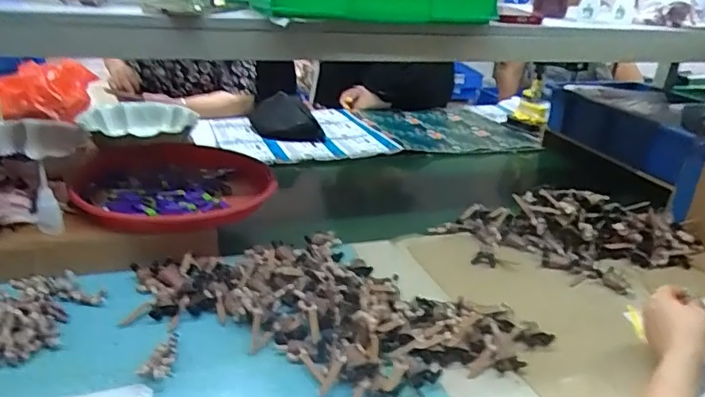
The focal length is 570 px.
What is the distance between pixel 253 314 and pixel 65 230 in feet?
0.968

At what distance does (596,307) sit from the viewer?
829mm

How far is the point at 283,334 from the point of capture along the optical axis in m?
0.698

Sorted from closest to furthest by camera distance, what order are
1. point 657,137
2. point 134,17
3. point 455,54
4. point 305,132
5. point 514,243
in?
point 134,17, point 455,54, point 514,243, point 657,137, point 305,132

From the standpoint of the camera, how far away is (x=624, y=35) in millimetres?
931

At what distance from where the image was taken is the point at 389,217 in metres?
1.096

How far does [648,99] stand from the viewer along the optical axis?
1.346m

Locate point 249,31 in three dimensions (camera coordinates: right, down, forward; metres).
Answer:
(-0.129, -0.209, 0.713)

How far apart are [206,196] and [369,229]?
339mm

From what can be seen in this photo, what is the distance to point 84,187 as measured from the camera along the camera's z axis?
0.870 meters

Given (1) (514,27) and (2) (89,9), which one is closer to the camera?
(2) (89,9)

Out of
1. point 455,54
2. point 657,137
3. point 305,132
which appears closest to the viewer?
point 455,54

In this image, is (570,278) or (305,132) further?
(305,132)

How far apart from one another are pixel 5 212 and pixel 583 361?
0.786 m

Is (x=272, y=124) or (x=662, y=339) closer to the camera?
(x=662, y=339)

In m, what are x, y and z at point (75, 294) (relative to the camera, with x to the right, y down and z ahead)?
(-0.357, 0.124, 0.733)

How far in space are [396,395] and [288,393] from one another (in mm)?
121

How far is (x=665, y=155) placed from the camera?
1.150m

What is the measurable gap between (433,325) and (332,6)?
43.1 cm

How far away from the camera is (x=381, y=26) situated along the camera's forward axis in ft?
2.580

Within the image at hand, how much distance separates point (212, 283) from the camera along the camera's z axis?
766 mm

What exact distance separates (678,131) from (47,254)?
111.7 cm

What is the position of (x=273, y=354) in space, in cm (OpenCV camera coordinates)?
(-9.5, 18.7, 68.3)
